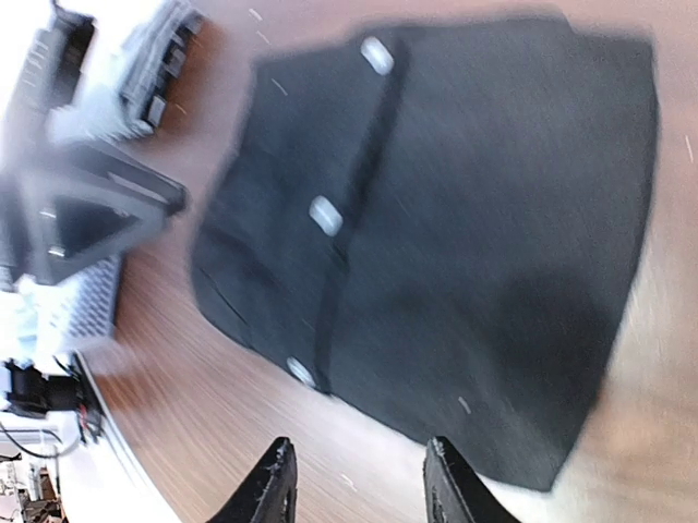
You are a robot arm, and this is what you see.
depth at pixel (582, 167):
130 millimeters
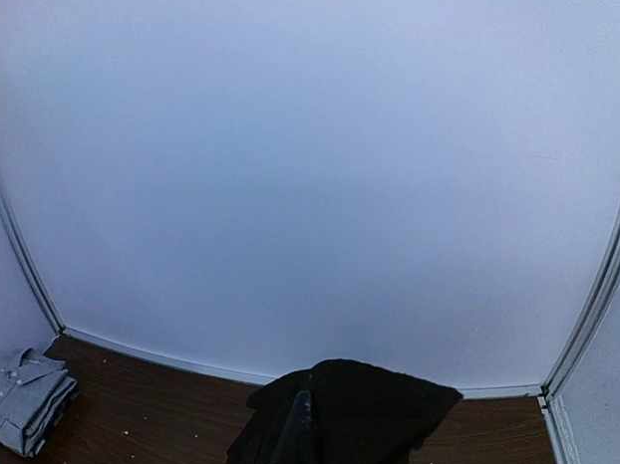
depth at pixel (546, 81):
310 millimeters
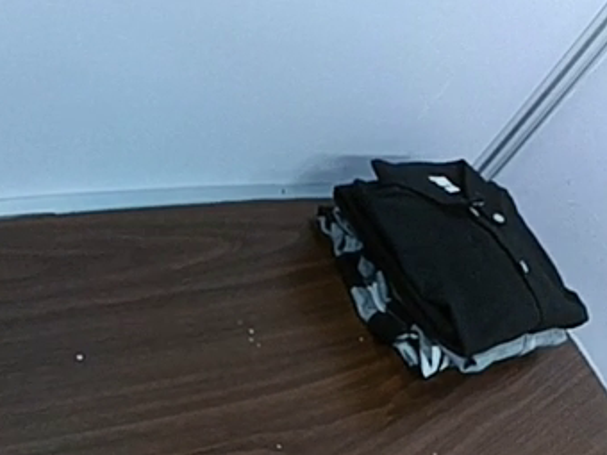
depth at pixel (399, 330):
520 millimeters
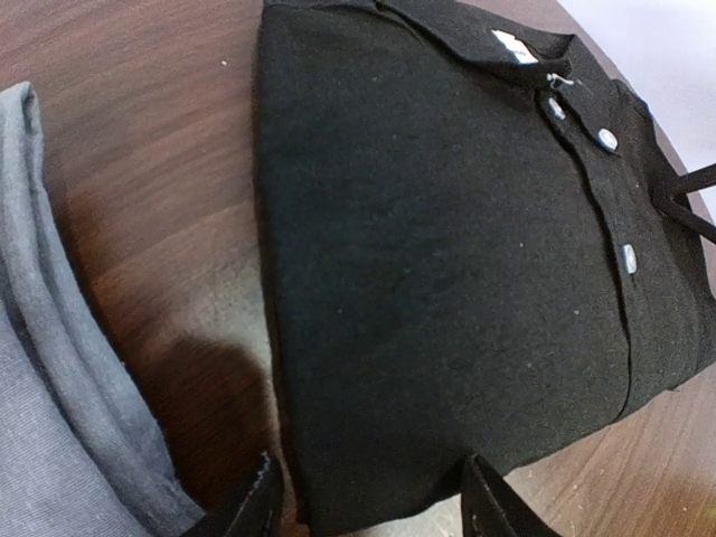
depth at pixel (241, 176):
124 millimeters
